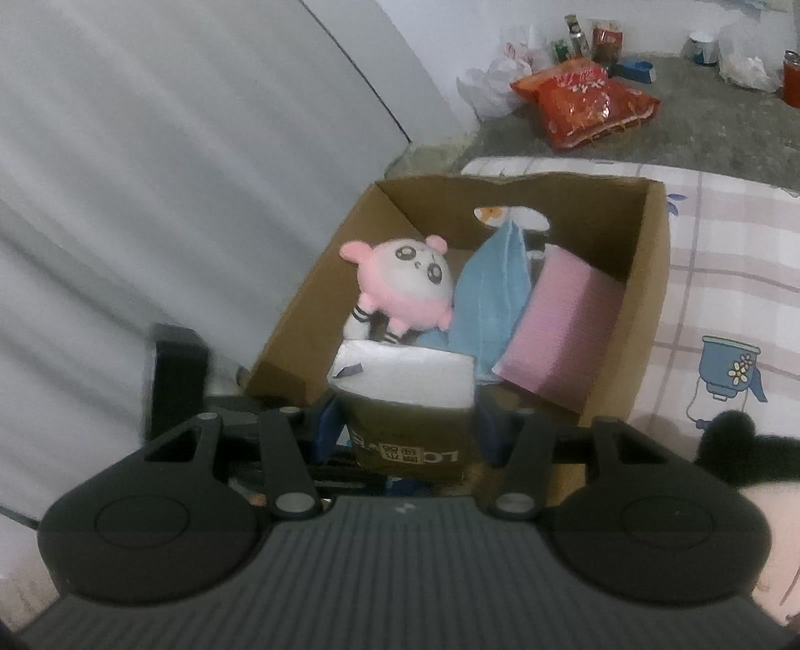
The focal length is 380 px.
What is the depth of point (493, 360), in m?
0.300
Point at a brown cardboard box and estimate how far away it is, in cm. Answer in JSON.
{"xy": [612, 222], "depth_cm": 23.9}
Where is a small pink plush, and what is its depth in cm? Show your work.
Location: (390, 283)
Opposite edges: (361, 292), (452, 286)
Size in pixels = √((452 - 361)² + (292 - 286)²) = 91 px
Actual size ≈ 8.7 cm
Depth = focal length × actual size / size in pixels = 380 × 8.7 / 91 = 36.3 cm
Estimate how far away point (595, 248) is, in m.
0.268
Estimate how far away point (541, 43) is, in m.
1.120
